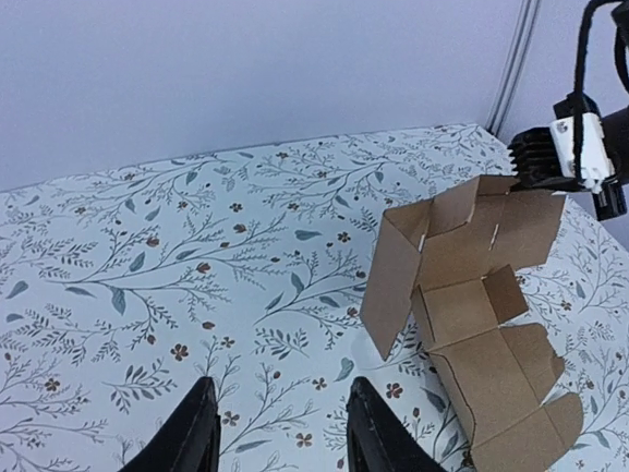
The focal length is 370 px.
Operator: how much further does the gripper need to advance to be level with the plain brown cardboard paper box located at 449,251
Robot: 22.9 centimetres
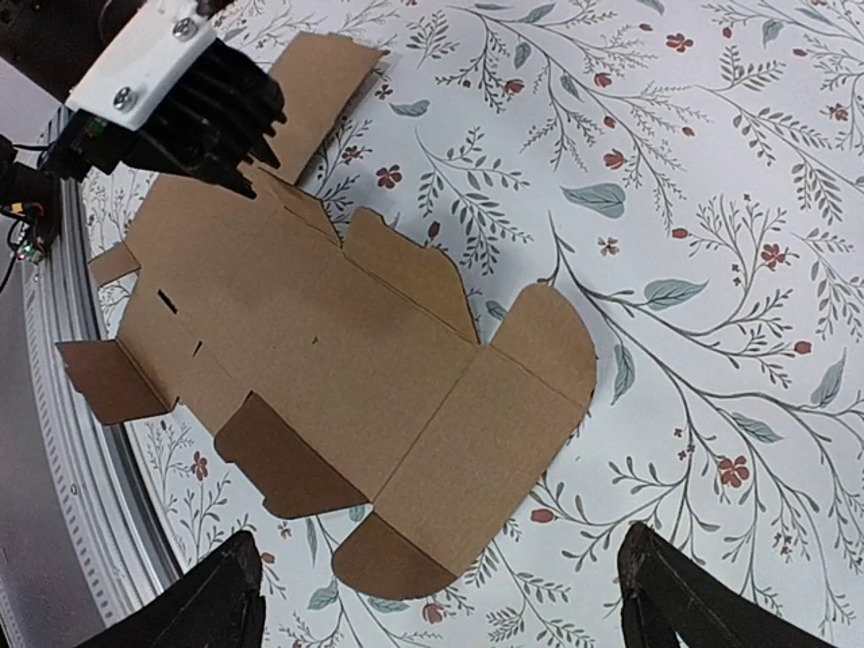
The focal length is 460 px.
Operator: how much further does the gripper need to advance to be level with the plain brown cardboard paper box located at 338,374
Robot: 15.0 centimetres
